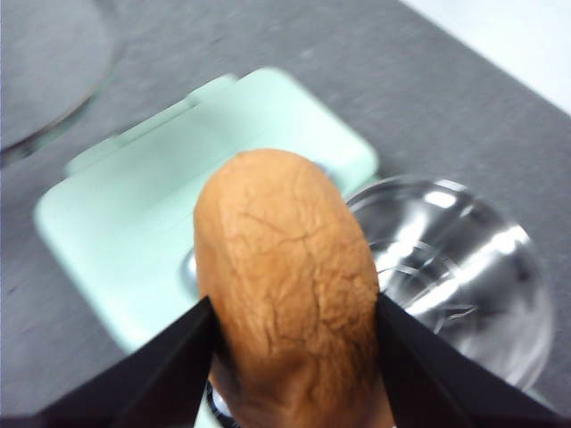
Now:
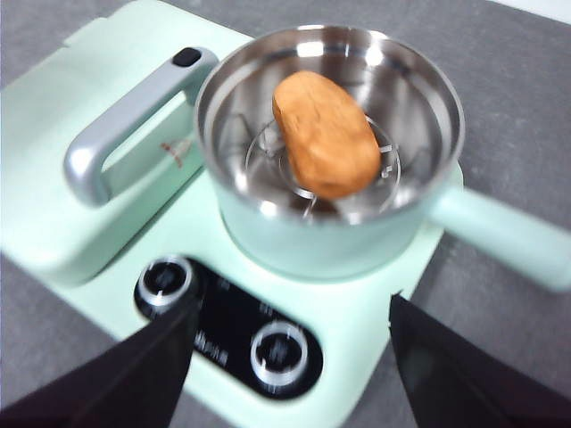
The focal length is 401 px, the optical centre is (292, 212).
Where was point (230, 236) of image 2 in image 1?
hidden
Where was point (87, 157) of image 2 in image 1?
hidden
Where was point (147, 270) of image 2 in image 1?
hidden
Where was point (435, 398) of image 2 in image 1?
on the gripper
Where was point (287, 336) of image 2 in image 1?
out of view
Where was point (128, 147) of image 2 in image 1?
hidden
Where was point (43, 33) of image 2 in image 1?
[156, 48]
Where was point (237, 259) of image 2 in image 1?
hidden
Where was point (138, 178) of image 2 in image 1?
hidden
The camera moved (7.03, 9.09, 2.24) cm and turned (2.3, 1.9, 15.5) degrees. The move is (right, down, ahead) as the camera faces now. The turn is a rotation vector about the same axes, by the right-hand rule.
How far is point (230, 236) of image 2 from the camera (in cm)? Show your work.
Same point in image 1: hidden, so can't triangulate
Depth by eye ≈ 29.2 cm
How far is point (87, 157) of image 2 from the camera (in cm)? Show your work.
Same point in image 1: hidden, so can't triangulate
Depth by eye ≈ 24.5 cm
